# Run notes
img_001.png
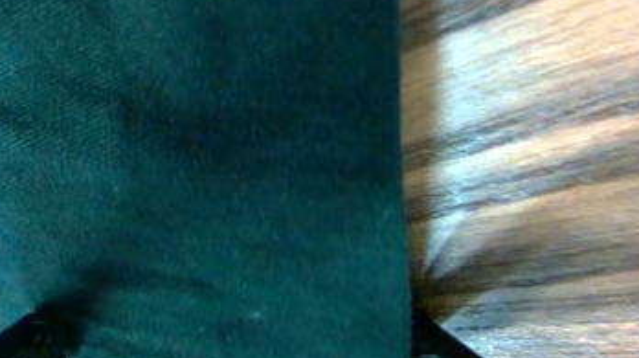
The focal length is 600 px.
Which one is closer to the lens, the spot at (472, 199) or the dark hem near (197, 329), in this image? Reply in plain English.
That would be the spot at (472, 199).
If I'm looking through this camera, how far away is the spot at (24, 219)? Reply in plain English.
It's roughly 9.0 cm from the lens.
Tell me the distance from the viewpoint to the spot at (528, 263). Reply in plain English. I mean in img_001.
Looks like 8.1 cm.
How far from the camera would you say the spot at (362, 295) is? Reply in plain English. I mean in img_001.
Roughly 8.5 cm from the viewpoint.
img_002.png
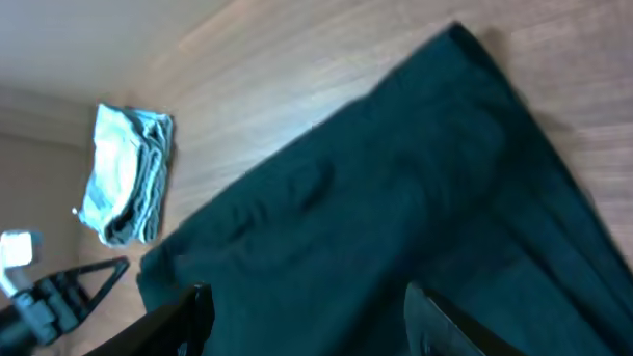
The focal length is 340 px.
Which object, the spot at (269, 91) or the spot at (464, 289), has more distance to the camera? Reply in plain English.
The more distant is the spot at (269, 91).
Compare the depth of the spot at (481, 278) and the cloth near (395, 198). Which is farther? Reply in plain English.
Farther: the cloth near (395, 198)
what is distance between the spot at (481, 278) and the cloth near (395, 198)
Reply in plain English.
Best guess: 7.4 cm.
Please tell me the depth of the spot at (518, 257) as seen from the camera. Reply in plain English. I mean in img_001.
Roughly 8.1 cm.
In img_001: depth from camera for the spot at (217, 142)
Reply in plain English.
It's roughly 7.0 cm from the lens.
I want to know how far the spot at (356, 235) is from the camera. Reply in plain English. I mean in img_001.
7.7 cm, roughly.
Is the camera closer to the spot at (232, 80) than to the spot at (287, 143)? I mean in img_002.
nope
